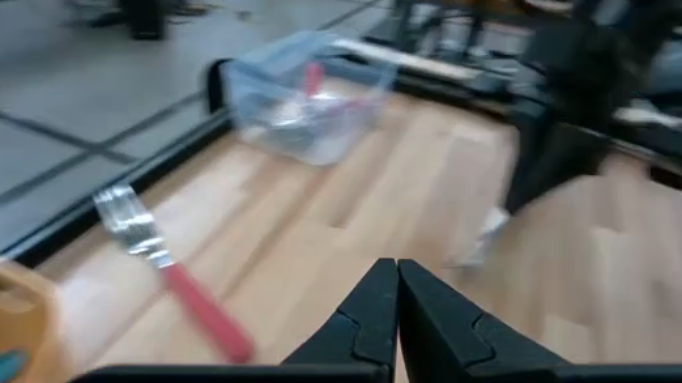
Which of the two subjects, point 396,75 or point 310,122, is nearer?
point 310,122

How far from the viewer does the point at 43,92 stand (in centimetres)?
242.5

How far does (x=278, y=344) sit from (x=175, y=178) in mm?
216

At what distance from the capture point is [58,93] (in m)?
2.428

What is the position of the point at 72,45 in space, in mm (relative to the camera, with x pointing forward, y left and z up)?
(3018, 1848, 1008)

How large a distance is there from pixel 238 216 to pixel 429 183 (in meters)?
0.201

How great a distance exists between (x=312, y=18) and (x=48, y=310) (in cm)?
421.1

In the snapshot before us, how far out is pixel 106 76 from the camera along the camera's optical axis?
266.6 centimetres

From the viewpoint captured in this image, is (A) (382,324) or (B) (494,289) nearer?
(A) (382,324)

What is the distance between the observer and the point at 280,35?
360.5cm

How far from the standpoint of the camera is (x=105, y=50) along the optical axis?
117.89 inches

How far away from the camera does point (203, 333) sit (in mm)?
283

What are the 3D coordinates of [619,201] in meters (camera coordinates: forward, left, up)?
(0.455, -0.312, -0.012)

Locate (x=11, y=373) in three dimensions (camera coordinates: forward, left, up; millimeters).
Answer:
(242, 186, -103)

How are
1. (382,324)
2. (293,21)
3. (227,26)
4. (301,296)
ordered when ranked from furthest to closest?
(293,21) > (227,26) > (301,296) > (382,324)

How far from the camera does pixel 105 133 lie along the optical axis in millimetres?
2127

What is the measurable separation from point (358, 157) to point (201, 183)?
0.172 meters

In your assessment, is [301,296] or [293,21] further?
[293,21]

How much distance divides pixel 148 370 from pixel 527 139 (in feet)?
1.087

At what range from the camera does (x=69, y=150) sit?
1.970 meters

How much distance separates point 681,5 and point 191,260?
1.246 feet

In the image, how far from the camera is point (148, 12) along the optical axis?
321.7 cm

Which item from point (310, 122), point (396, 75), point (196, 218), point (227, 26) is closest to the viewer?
point (196, 218)
